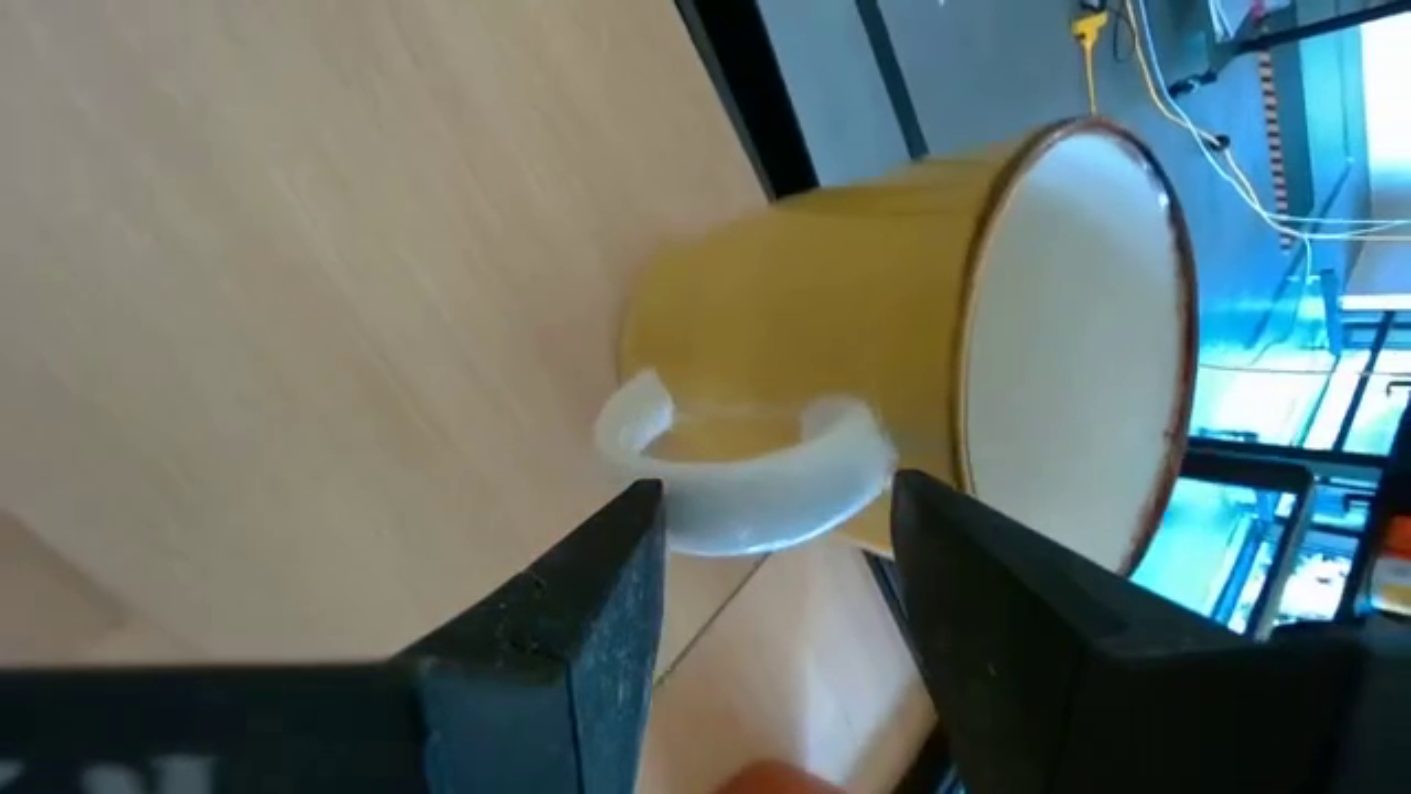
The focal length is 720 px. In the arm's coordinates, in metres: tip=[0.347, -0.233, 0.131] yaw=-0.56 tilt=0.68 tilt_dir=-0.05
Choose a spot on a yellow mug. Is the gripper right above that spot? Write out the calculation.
Yellow mug: at (942, 360)
Where the gripper would land: (773, 521)
Offset right in the picture ≈ 0.034 m
Offset up in the picture ≈ 0.023 m
Picture right, in the arm's axes = (cos(yaw), sin(yaw)) = (cos(-0.56), sin(-0.56)) = (0.847, -0.531)
Picture up, in the arm's axes = (-sin(yaw), cos(yaw)) = (0.531, 0.847)
Move = offset right * picture right + offset up * picture up = 0.034 * (0.847, -0.531) + 0.023 * (0.531, 0.847) = (0.041, 0.001) m
Goal = tip + move = (0.347, -0.233) + (0.041, 0.001) = (0.388, -0.232) m
Length of the move = sqrt(0.041^2 + 0.001^2) = 0.041 m
Lined up (within 0.02 m)? 0.041 >= 0.02, so no
